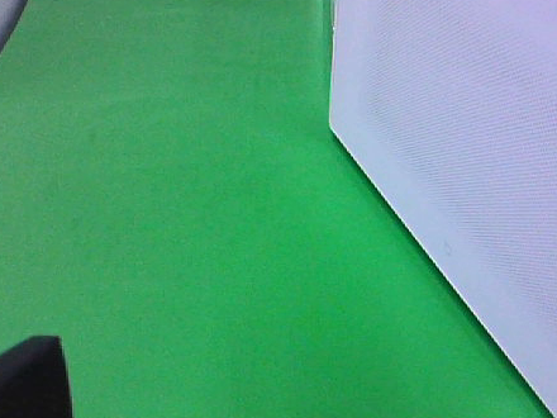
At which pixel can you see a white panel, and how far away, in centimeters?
(517, 170), 33.3 centimeters

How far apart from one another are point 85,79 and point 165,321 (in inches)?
12.75

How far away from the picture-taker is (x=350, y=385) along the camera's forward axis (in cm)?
39.3

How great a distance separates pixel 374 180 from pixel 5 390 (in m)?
0.432

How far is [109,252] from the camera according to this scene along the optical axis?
0.487m

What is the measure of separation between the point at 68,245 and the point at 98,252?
0.025 metres

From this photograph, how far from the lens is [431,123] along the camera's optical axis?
401 mm

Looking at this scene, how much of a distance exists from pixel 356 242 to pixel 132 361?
182mm

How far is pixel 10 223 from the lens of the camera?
0.516 m

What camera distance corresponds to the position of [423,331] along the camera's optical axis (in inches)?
16.41

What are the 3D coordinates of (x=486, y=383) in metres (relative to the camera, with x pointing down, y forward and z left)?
(0.110, 0.387, -0.131)

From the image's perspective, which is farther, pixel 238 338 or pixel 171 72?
pixel 171 72

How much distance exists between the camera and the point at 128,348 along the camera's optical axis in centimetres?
42.4

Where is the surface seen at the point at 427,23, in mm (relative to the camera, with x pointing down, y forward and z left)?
(-111, 372, -89)

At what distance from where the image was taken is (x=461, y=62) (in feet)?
1.152

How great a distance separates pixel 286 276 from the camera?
0.458 meters

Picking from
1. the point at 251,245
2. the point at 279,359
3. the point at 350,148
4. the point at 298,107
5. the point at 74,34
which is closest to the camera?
the point at 279,359

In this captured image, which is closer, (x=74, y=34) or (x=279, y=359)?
(x=279, y=359)
